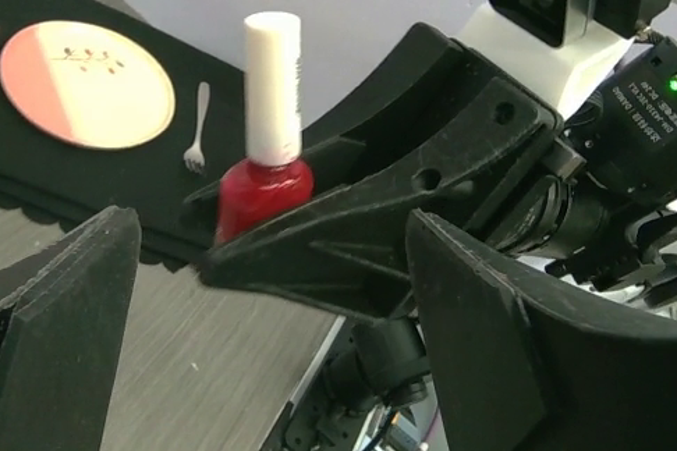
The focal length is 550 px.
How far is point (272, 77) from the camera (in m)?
0.152
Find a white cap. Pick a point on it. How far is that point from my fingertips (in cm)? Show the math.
Where the fingertips would meet: pixel (273, 223), depth ≈ 14.9 cm
White cap: pixel (270, 31), depth ≈ 14.5 cm
Ahead = object depth - fingertip depth = 14.5 - 14.9 = -0.4 cm
Right of the fingertips ≈ -0.1 cm
Down from the fingertips ≈ -5.1 cm
Straight-line distance = √(ahead² + right² + down²) = √((-0.4)² + (-0.1)² + (-5.1)²) = 5.1 cm
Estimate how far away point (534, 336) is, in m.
0.077
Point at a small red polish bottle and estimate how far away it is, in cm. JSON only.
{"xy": [266, 184], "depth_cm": 17.4}
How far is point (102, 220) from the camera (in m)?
0.129
